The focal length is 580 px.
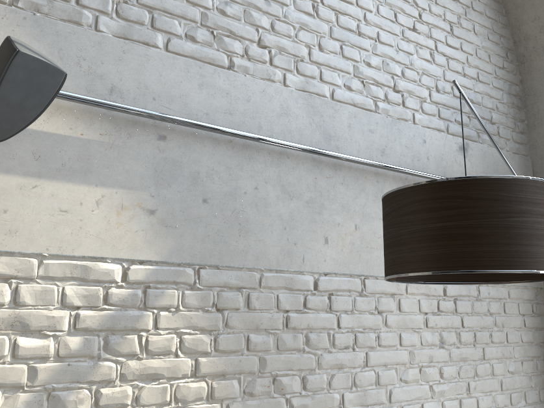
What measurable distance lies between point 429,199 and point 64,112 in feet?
3.91

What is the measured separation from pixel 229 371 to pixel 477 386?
4.73ft

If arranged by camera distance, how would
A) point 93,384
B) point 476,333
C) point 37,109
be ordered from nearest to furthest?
point 37,109
point 93,384
point 476,333

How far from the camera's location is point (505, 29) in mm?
3590

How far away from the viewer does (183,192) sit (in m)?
2.09

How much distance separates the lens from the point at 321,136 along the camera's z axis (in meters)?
2.52

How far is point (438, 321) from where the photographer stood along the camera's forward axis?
278 centimetres

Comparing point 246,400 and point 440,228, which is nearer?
point 440,228

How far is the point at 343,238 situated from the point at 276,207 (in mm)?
375

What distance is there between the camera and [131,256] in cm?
194

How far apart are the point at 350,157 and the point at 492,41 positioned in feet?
5.22

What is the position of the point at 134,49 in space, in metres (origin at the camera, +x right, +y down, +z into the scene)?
(-0.50, -0.56, 2.06)

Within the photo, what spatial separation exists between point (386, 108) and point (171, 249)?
4.44 ft

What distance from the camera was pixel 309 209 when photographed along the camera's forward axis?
2.42 m

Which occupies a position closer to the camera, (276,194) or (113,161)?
(113,161)

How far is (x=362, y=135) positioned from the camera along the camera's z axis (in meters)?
2.68

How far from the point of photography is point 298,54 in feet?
8.28

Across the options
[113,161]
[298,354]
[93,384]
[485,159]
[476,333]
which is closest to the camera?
[93,384]

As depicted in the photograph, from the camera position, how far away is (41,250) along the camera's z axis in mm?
1781

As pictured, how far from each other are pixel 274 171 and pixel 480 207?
949 mm

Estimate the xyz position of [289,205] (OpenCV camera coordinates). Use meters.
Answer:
(0.07, 0.00, 2.36)

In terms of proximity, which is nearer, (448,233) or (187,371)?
(448,233)

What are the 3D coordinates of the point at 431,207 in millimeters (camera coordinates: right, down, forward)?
(461, 11, 1663)
